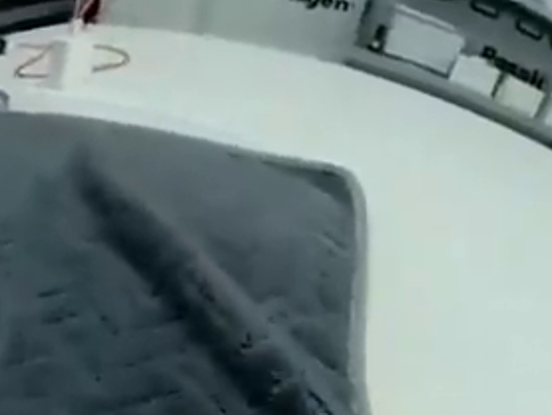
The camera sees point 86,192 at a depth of 211 mm.
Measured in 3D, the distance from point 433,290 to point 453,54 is 2094 mm.
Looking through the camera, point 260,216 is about 224 mm away.
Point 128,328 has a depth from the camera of 145 mm.
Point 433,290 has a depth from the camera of 216 mm.
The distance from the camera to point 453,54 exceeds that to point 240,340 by 1812 mm.
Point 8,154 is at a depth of 241 mm.
